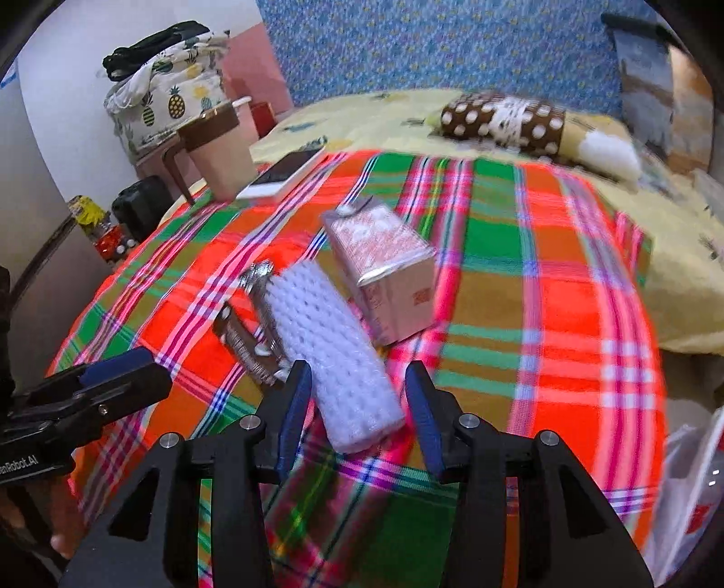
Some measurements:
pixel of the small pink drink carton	<385, 267>
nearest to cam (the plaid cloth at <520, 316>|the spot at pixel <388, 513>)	spot at pixel <388, 513>
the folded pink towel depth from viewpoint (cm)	not in this picture
